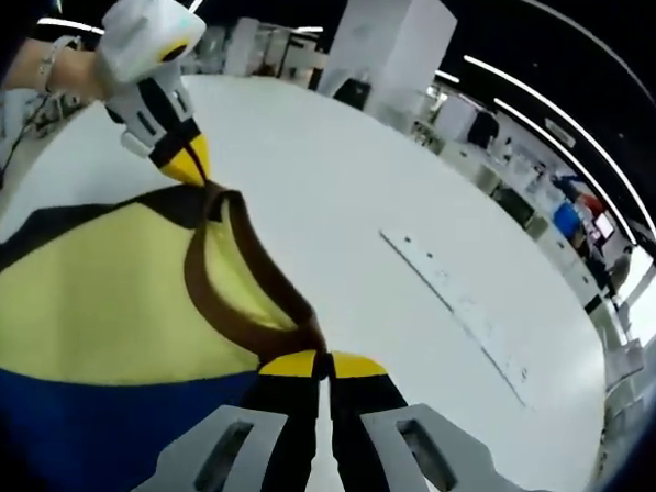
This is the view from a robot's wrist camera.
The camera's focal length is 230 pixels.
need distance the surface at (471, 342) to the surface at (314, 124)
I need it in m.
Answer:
Roughly 0.566m.
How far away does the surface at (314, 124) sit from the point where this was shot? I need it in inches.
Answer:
Roughly 21.2in.
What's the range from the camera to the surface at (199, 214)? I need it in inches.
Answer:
Roughly 7.4in.
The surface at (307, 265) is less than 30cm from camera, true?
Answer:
Yes.
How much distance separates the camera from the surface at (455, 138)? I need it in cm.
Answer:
Roughly 173.9cm.
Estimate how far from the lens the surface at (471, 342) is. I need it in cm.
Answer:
Roughly 18.5cm.
